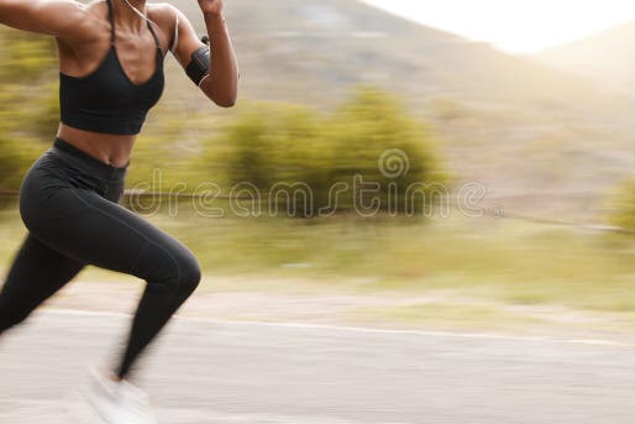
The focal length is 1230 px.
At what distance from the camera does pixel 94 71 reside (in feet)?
12.1

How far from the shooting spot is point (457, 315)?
24.4 feet

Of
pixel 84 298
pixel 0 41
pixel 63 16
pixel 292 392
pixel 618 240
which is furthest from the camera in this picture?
pixel 0 41

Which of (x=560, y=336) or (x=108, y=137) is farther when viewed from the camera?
(x=560, y=336)

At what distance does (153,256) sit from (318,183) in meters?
6.32

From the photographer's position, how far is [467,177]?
474 inches

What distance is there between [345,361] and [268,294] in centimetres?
258

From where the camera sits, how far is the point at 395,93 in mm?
10682

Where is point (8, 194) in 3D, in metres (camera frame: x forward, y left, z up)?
(11.06, 2.79, 0.16)

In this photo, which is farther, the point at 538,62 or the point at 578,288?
the point at 538,62

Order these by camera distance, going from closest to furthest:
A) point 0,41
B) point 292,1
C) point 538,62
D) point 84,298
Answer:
point 84,298
point 0,41
point 538,62
point 292,1

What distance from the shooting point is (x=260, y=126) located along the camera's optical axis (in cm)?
1035

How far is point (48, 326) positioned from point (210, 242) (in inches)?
135

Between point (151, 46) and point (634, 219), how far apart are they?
6.58 meters

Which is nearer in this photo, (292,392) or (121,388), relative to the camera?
(121,388)

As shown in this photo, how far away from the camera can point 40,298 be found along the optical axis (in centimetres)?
396

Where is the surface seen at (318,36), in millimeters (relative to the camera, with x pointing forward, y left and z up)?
(50898, -26, 7293)

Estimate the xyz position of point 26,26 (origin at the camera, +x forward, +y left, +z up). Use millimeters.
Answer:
(3655, 869, 553)

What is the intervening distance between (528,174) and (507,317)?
7017 millimetres

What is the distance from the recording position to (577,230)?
33.5 ft

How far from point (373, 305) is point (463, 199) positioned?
9.59 ft

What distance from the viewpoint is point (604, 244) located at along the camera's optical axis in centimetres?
963

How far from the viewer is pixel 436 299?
8.12m
